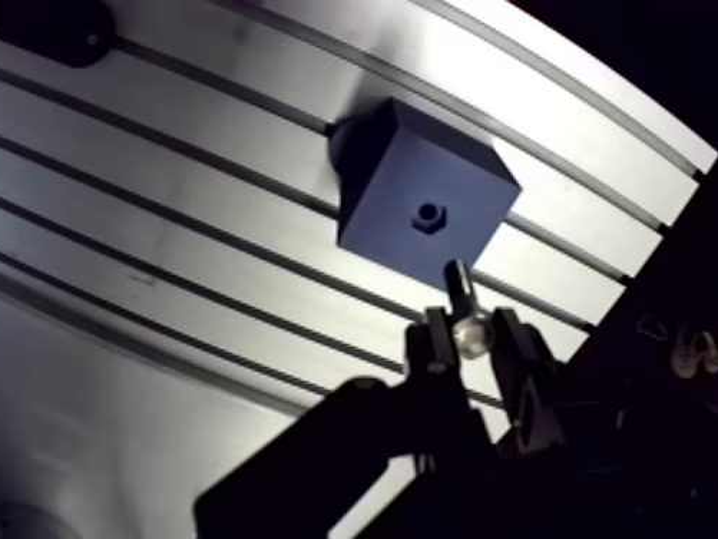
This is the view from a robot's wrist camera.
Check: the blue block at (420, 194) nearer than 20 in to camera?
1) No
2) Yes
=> 2
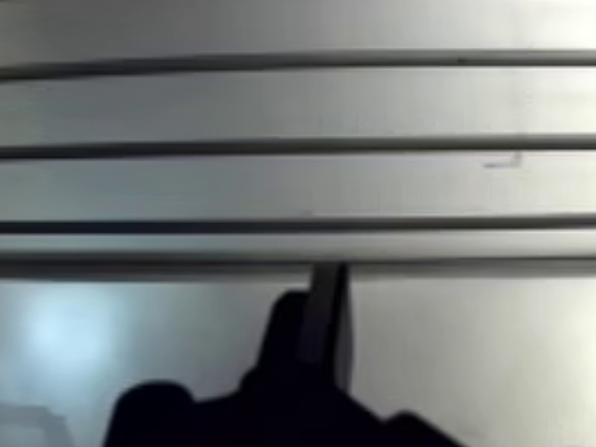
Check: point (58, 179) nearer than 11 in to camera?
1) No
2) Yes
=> 1
